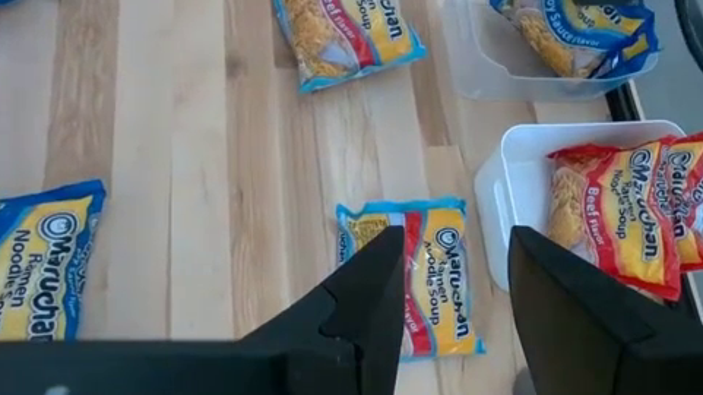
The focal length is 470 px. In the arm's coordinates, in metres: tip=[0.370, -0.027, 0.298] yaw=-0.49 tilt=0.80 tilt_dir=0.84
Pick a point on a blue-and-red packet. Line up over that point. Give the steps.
Blue-and-red packet: at (423, 272)
Where the gripper would land: (339, 336)
Offset right in the image ≈ 0.059 m
Offset up in the image ≈ 0.046 m
Image right, in the arm's axes = (cos(yaw), sin(yaw)) = (cos(-0.49), sin(-0.49)) = (0.882, -0.471)
Image up, in the arm's axes = (-sin(yaw), cos(yaw)) = (0.471, 0.882)
Move = offset right · image right + offset up · image up = 0.059 · (0.882, -0.471) + 0.046 · (0.471, 0.882) = (0.074, 0.013) m
Goal = tip + move = (0.370, -0.027) + (0.074, 0.013) = (0.444, -0.014) m
Distance to move = √(0.074² + 0.013²) = 0.075 m
Already lined up (within 0.02 m)? 0.075 ≥ 0.02, so no
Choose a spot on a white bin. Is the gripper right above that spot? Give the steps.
White bin: at (503, 186)
Where the gripper would land: (339, 336)
Offset right in the image ≈ 0.119 m
Offset up in the image ≈ 0.115 m
Image right, in the arm's axes = (cos(yaw), sin(yaw)) = (cos(-0.49), sin(-0.49)) = (0.882, -0.471)
Image up, in the arm's axes = (-sin(yaw), cos(yaw)) = (0.471, 0.882)
Move = offset right · image right + offset up · image up = 0.119 · (0.882, -0.471) + 0.115 · (0.471, 0.882) = (0.159, 0.045) m
Goal = tip + move = (0.370, -0.027) + (0.159, 0.045) = (0.529, 0.018) m
Distance to move = √(0.159² + 0.045²) = 0.165 m
Lined up (within 0.02 m)? 0.165 ≥ 0.02, so no
